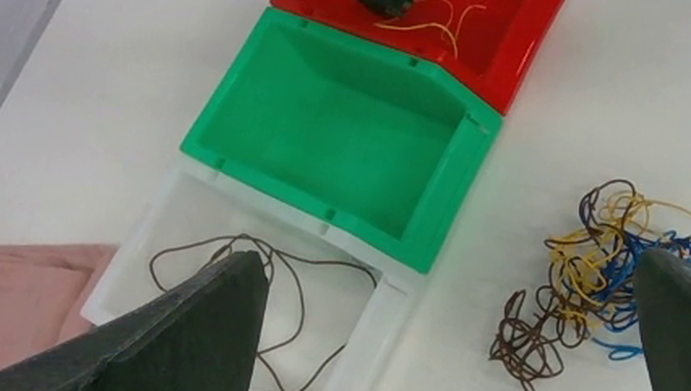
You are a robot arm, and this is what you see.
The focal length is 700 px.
The distance from the camera to the spot at <396, 336> is 47.6 cm.
As for the spot at <438, 210> and the spot at <252, 120>, the farther away is the spot at <252, 120>.
Seen from the camera, the spot at <536, 310> lies at a depth of 45.0 cm.
In camera coordinates, the spot at <381, 193> has a depth of 51.4 cm.
The depth of the spot at <583, 283> is 42.7 cm.
The spot at <390, 291> has a depth from the camera of 44.8 cm.
